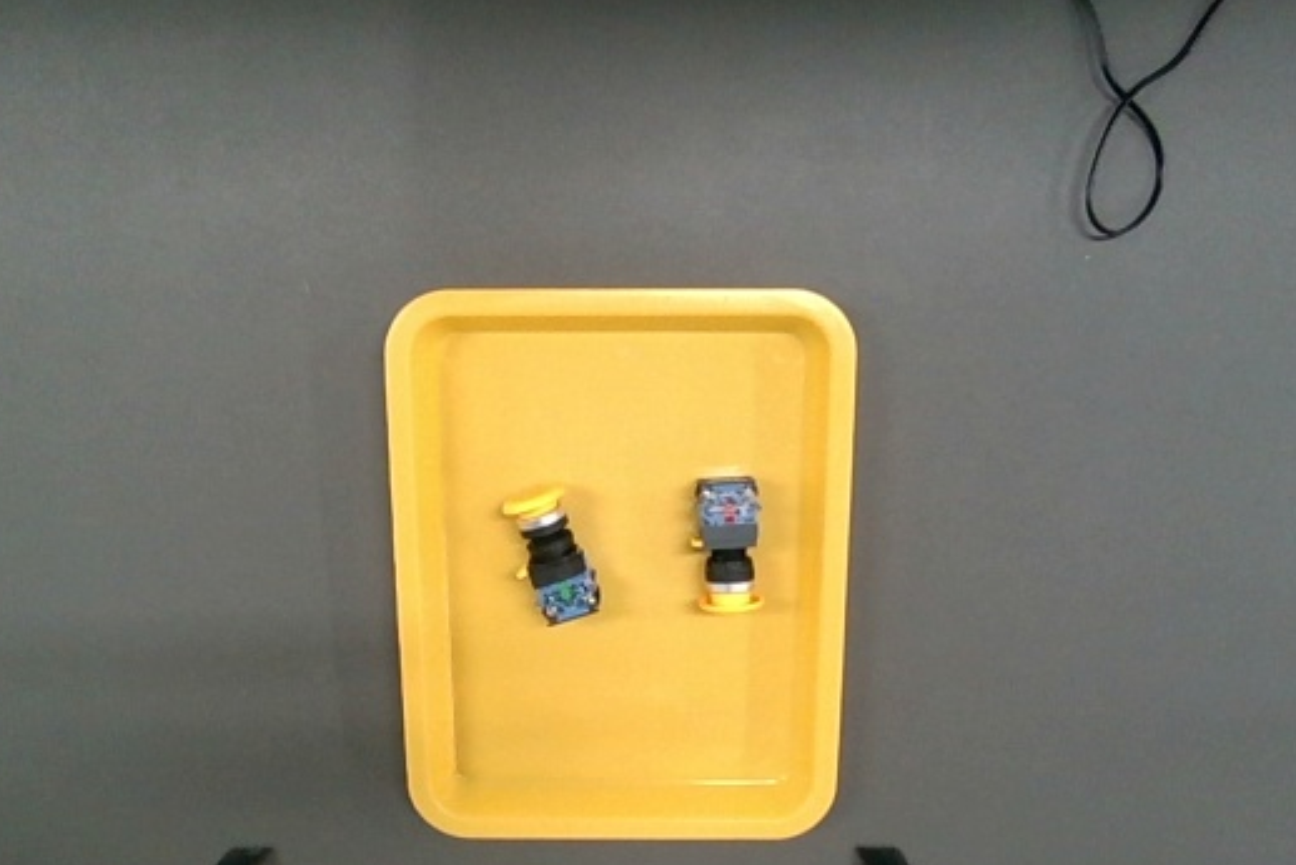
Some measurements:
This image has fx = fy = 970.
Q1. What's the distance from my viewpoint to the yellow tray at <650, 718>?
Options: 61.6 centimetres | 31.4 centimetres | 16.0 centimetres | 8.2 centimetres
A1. 61.6 centimetres

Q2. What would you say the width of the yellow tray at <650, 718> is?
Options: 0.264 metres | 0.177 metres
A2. 0.264 metres

